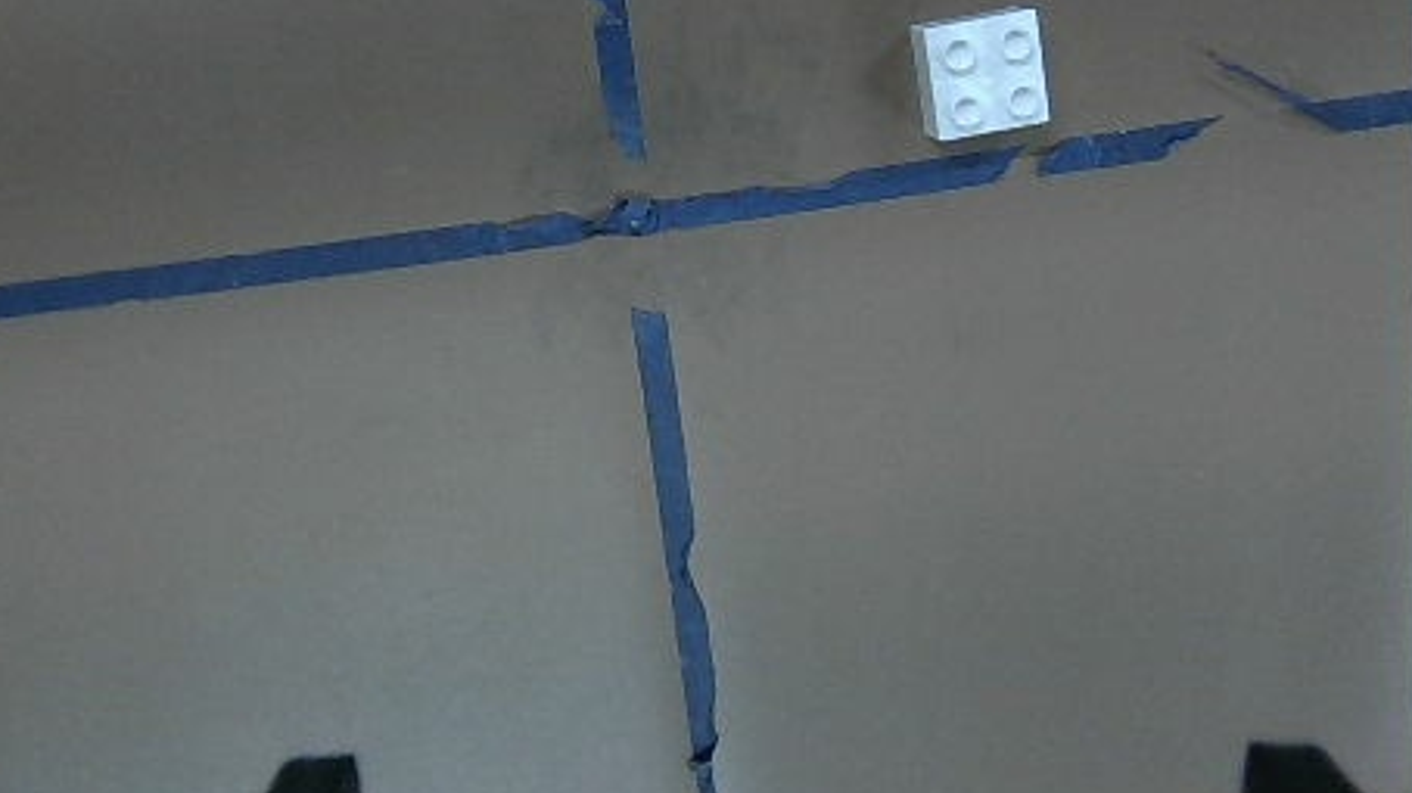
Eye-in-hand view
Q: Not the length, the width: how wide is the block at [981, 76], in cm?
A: 3.5 centimeters or so.
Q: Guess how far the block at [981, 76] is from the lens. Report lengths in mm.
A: Approximately 399 millimeters.
